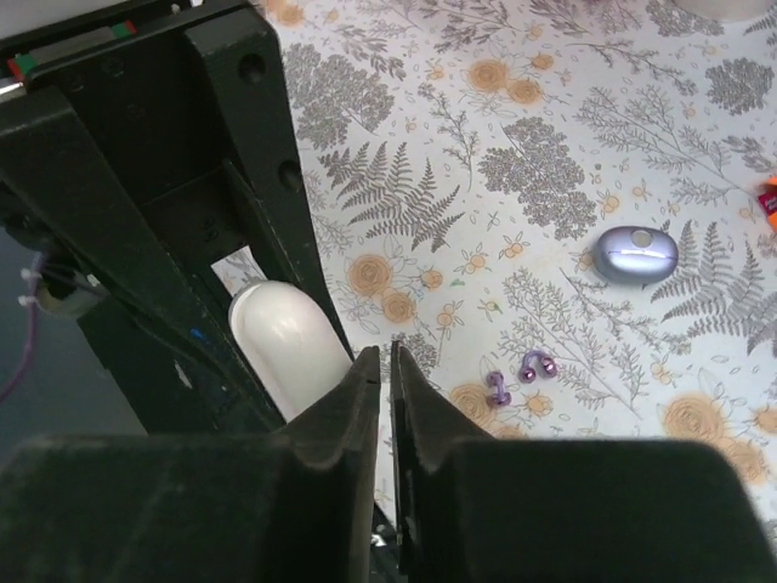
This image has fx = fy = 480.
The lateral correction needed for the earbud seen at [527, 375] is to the right.
